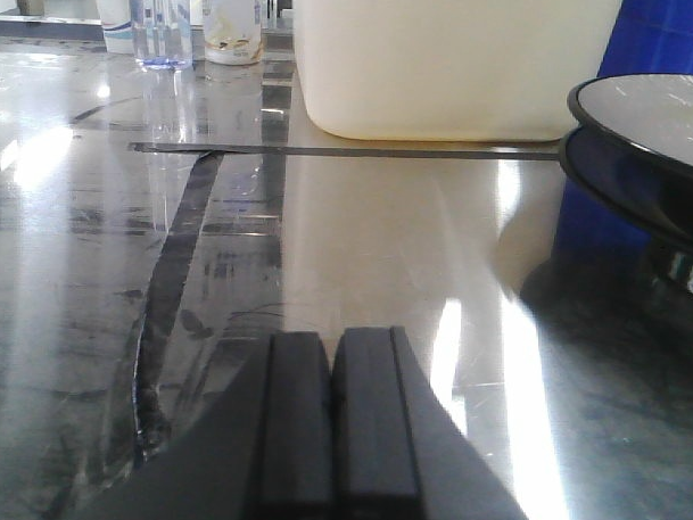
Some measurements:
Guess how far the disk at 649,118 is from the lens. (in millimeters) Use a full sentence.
The photo places the disk at 649,118 at a depth of 309 mm.
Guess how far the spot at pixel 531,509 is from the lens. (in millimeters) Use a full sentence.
The photo places the spot at pixel 531,509 at a depth of 173 mm.
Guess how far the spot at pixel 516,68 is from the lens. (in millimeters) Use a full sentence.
The photo places the spot at pixel 516,68 at a depth of 394 mm.
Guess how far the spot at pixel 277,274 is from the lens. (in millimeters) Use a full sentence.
The photo places the spot at pixel 277,274 at a depth of 264 mm.
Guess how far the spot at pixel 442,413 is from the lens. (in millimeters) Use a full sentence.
The photo places the spot at pixel 442,413 at a depth of 84 mm.
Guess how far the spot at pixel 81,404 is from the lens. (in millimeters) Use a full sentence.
The photo places the spot at pixel 81,404 at a depth of 192 mm.
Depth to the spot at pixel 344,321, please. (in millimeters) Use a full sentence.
The photo places the spot at pixel 344,321 at a depth of 239 mm.
